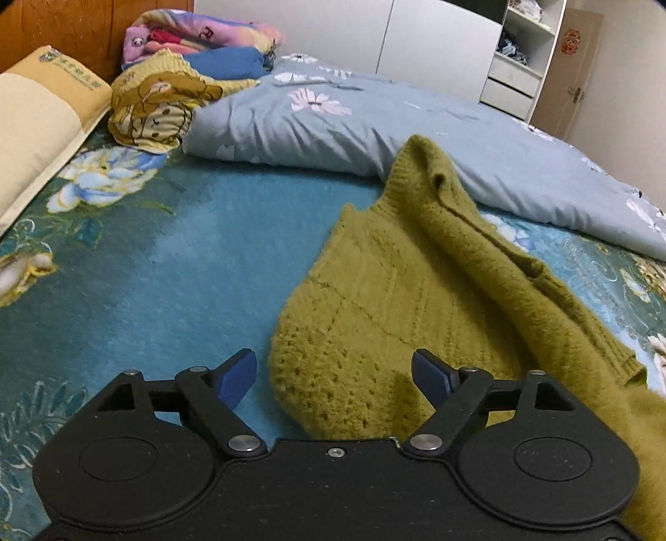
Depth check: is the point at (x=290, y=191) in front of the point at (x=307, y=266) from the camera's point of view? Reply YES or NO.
NO

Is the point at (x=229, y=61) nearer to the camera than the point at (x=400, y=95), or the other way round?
the point at (x=229, y=61)

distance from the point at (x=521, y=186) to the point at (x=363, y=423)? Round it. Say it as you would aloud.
forty-three centimetres

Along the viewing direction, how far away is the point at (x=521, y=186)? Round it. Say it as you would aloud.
forty centimetres

